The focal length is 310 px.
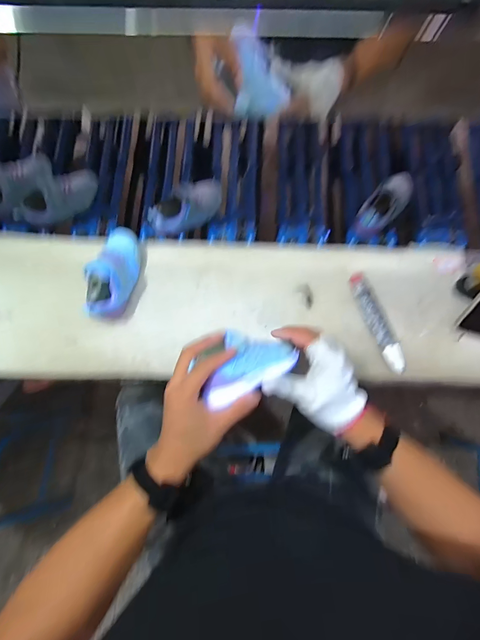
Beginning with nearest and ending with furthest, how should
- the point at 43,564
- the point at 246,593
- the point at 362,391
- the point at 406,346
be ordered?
the point at 43,564 < the point at 362,391 < the point at 406,346 < the point at 246,593

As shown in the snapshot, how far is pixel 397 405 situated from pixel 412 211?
0.76m

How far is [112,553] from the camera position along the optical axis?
329mm

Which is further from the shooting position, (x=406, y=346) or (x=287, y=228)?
(x=287, y=228)

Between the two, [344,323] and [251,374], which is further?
[344,323]

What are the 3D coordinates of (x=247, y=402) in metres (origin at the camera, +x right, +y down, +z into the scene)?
(0.009, 0.097, 0.366)

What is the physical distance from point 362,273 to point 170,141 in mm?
494

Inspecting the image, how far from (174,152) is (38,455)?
1.09m

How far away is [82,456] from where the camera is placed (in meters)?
1.18

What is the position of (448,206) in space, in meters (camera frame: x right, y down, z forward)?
(0.449, -0.245, 0.668)

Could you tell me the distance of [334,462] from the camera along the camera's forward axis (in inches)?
16.82

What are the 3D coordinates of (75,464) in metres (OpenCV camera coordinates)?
(-0.614, 0.537, 1.154)

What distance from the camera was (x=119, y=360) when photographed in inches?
19.46

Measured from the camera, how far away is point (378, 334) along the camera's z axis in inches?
19.44

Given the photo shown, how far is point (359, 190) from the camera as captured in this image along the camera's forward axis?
0.69 m

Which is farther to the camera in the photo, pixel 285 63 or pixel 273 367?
pixel 285 63

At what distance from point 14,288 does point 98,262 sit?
189 mm

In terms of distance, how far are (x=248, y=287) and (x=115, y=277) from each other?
0.21m

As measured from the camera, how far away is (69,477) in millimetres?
1137

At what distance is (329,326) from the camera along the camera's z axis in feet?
1.66

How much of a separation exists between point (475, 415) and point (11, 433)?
1690 millimetres

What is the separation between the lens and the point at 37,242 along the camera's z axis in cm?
58.9

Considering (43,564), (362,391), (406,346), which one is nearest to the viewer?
(43,564)
